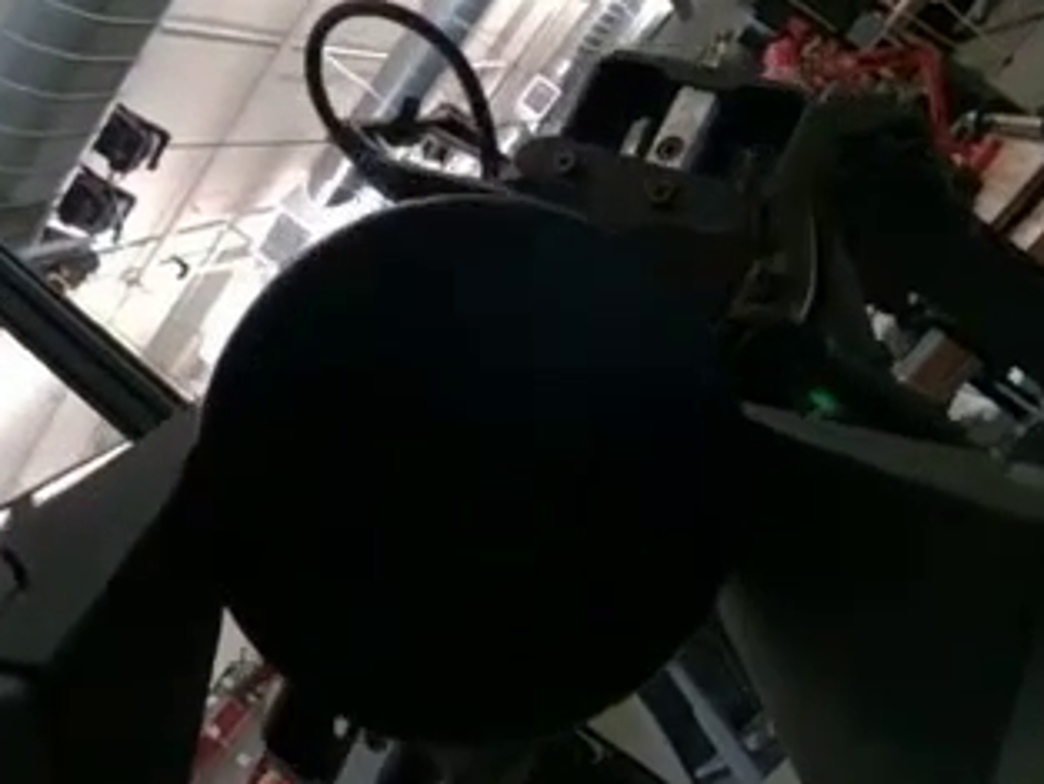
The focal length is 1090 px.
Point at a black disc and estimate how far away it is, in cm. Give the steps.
Pixel: (465, 458)
Edges: (256, 307), (682, 639)
Span in the image = √((682 - 256)² + (639 - 307)²) = 540 px
Physical span ≈ 4.4 cm
Distance = focal length · physical span / span in the image = 1090 · 4.4 / 540 = 8.9 cm
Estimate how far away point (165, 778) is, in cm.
8.0
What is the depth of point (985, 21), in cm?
527.7
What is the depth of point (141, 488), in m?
0.083
